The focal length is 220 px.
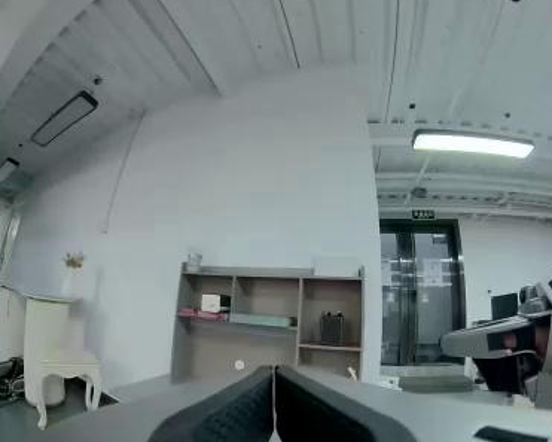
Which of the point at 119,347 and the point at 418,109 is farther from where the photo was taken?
the point at 418,109

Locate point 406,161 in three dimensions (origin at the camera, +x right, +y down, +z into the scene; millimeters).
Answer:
(1670, -807, 2682)

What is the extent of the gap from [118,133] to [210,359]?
2.47 metres

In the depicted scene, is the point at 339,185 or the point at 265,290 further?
the point at 339,185

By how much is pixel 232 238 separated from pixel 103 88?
2.07 metres

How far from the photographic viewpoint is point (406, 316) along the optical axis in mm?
3016

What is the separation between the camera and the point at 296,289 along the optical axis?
1.02 m

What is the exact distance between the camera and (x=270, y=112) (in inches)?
60.32

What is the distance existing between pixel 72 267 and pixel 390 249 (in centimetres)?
405.3

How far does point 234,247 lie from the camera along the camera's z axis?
119.8 cm

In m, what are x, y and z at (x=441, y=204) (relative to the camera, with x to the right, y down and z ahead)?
(2.695, -0.349, 3.256)

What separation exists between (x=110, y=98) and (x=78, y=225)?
1.30 meters

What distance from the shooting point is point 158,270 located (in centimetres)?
128.9

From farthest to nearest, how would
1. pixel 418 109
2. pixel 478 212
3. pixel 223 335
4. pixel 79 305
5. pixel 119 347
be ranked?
pixel 478 212, pixel 418 109, pixel 79 305, pixel 119 347, pixel 223 335

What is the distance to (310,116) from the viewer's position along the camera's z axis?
1.42 metres

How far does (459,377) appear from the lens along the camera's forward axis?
228.0 centimetres

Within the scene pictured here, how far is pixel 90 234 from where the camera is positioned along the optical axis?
1.66 meters

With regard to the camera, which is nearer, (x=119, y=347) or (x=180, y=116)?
(x=119, y=347)

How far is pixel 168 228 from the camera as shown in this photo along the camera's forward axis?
1385 millimetres

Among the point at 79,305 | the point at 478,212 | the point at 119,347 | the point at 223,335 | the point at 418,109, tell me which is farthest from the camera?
the point at 478,212

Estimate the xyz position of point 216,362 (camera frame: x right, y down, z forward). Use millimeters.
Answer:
(-306, 711, 974)

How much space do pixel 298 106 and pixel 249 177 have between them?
0.62m

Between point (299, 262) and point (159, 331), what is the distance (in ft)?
3.01
